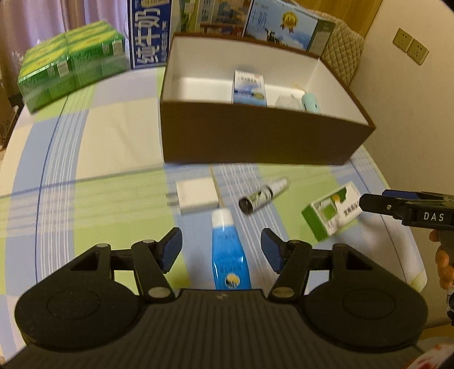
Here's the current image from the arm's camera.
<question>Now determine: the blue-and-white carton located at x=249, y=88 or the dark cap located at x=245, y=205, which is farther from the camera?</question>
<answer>the blue-and-white carton</answer>
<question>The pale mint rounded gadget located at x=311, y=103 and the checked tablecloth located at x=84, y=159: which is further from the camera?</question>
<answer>the pale mint rounded gadget</answer>
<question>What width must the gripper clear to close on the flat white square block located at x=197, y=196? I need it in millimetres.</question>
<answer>approximately 50 millimeters</answer>
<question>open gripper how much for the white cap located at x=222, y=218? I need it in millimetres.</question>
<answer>approximately 26 millimeters</answer>
